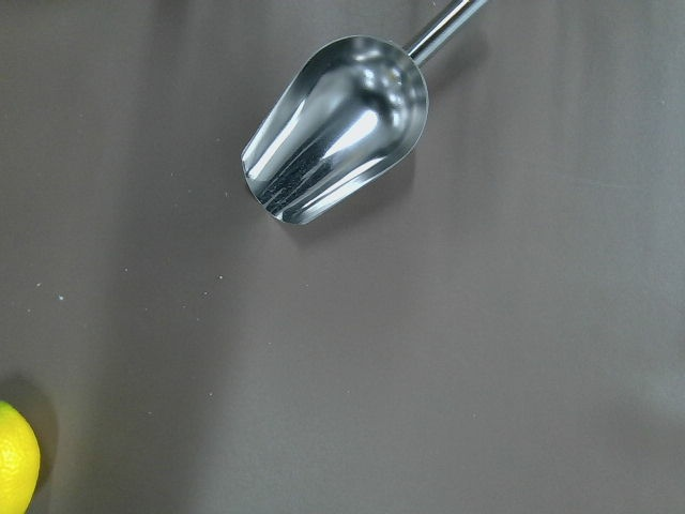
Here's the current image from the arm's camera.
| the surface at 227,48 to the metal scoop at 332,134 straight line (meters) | 0.112 |
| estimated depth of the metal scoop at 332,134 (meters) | 0.358 |
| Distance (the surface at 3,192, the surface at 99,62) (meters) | 0.121 |
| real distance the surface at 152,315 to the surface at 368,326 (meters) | 0.161 |
